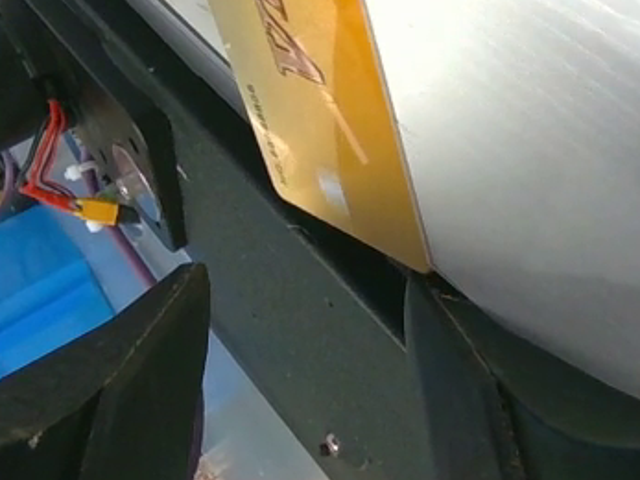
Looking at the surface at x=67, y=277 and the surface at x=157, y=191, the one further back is the surface at x=67, y=277.
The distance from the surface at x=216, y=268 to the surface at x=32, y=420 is 0.185m.
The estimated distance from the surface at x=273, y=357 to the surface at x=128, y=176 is 0.082m.
